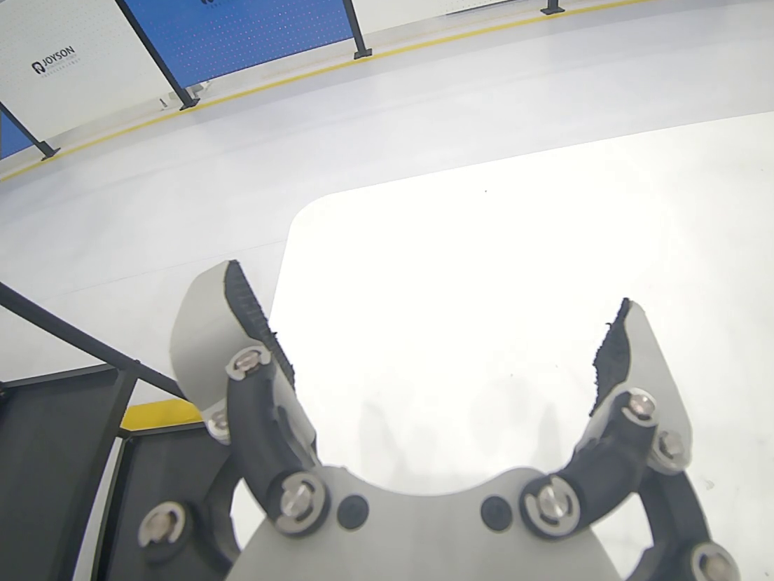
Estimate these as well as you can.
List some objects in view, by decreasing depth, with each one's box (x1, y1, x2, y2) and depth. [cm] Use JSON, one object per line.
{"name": "black object", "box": [520, 392, 656, 540], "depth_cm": 6.8}
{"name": "black object", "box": [481, 495, 512, 533], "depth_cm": 5.9}
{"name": "black object", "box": [337, 495, 369, 531], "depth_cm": 5.8}

